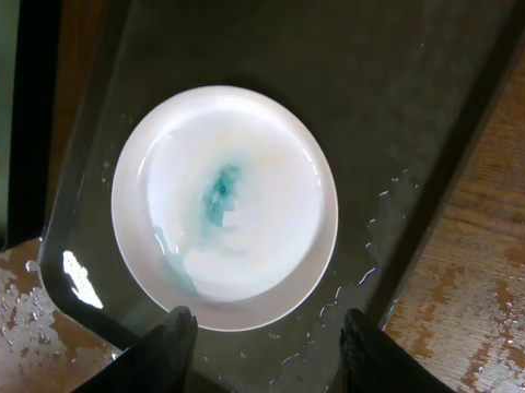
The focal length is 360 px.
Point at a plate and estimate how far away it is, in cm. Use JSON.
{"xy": [225, 206], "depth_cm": 28.9}
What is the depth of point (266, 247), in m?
0.280
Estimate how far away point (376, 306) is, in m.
0.262
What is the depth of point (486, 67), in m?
0.232
